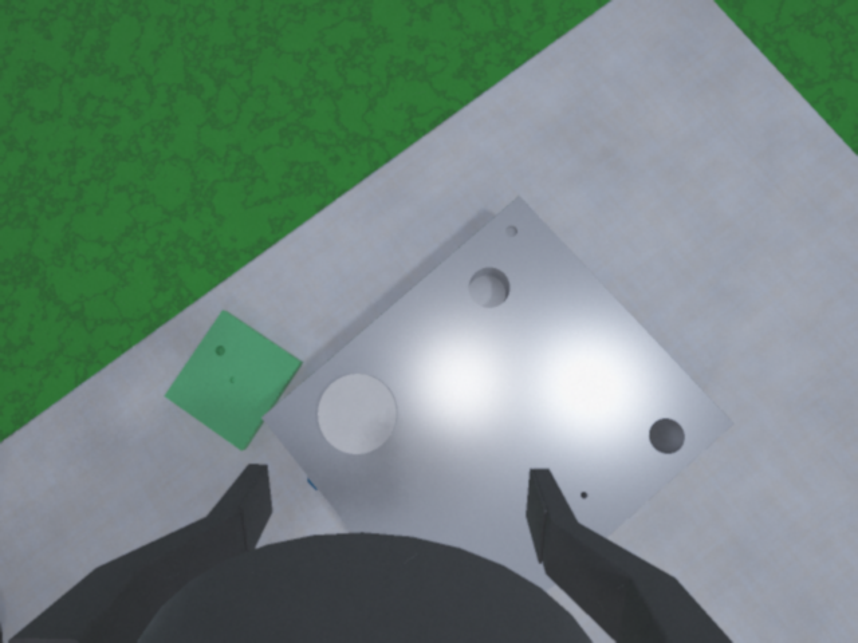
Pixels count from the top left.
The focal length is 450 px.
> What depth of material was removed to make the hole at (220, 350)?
0.6 centimeters
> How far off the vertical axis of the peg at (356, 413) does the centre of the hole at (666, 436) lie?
18.8 centimeters
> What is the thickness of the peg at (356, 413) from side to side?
4.8 centimeters
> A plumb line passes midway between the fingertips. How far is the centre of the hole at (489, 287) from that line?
9.8 centimeters
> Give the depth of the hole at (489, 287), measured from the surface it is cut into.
2.6 centimeters
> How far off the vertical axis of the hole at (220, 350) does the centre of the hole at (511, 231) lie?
22.7 centimeters
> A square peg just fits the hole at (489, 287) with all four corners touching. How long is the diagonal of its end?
2.7 centimeters
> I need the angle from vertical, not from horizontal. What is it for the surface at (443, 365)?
90 deg
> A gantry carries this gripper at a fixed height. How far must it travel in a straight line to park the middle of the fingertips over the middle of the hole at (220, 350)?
16.8 centimeters
